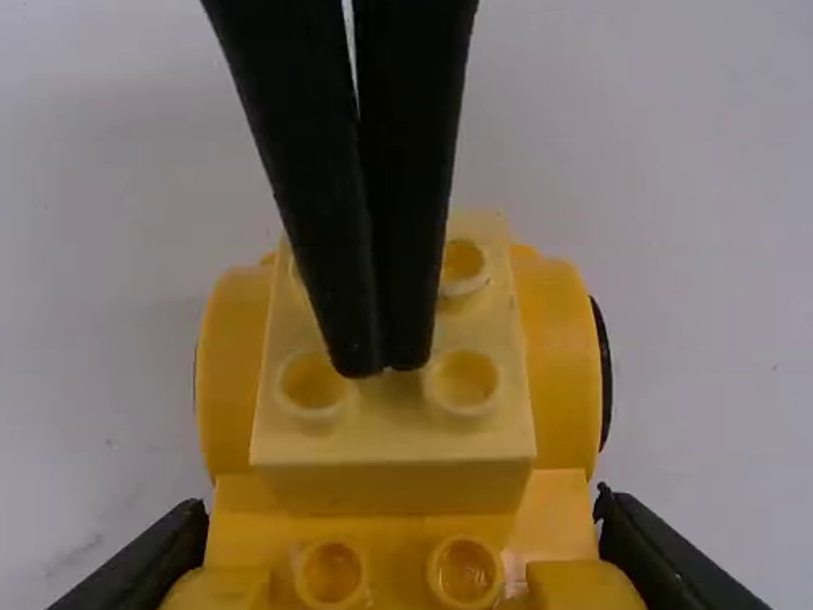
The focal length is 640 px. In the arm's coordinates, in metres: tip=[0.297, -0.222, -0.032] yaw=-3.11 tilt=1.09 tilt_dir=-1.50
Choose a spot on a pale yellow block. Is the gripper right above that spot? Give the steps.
Pale yellow block: at (393, 435)
Where the gripper would land: (406, 532)
Gap right in the image ≈ 0.001 m
Gap up in the image ≈ 0.003 m
Image right, in the arm's axes = (cos(yaw), sin(yaw)) = (cos(-3.11), sin(-3.11)) = (-1.000, -0.032)
Image up, in the arm's axes = (-sin(yaw), cos(yaw)) = (0.032, -1.000)
Move = gap right × image right + gap up × image up = 0.001 × (-1.000, -0.032) + 0.003 × (0.032, -1.000) = (-0.001, -0.003) m
Target = tip + move = (0.297, -0.222) + (-0.001, -0.003) = (0.296, -0.225) m
Distance to move = √((-0.001)² + (-0.003)²) = 0.003 m
Lined up (within 0.02 m)? 0.003 < 0.02, so yes
